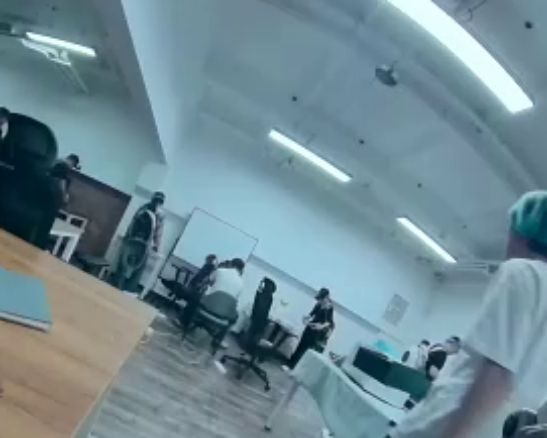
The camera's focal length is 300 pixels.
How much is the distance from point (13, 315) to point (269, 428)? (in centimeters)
Close to 243 centimeters.
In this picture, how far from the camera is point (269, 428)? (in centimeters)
214 centimeters or so.
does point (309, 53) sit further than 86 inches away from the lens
yep
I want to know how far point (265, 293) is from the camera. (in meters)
Its depth is about 3.23 meters.
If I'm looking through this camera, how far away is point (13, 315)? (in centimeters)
32 centimeters or so.
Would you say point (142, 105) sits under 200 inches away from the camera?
yep
